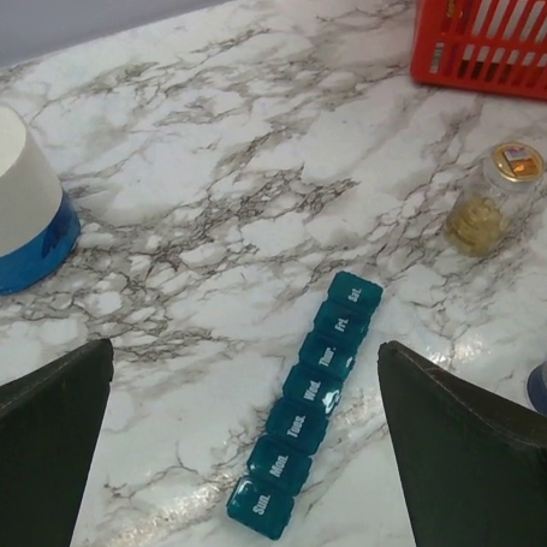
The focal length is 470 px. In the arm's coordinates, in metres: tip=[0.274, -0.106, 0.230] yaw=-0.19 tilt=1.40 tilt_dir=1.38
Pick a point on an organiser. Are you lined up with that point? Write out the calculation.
Organiser: at (262, 501)
Where the gripper would land if lowered vertically: (257, 465)
Gap right in the image ≈ 0.003 m
Gap up in the image ≈ -0.022 m
Image right, in the arm's axes = (cos(yaw), sin(yaw)) = (cos(-0.19), sin(-0.19)) = (0.982, -0.189)
Image up, in the arm's axes = (-sin(yaw), cos(yaw)) = (0.189, 0.982)
Move = gap right × image right + gap up × image up = 0.003 × (0.982, -0.189) + (-0.022) × (0.189, 0.982) = (-0.001, -0.022) m
Target = tip + move = (0.274, -0.106) + (-0.001, -0.022) = (0.273, -0.128) m
Distance to move = √((-0.001)² + (-0.022)²) = 0.022 m
Lined up (within 0.02 m)? 0.022 ≥ 0.02, so no
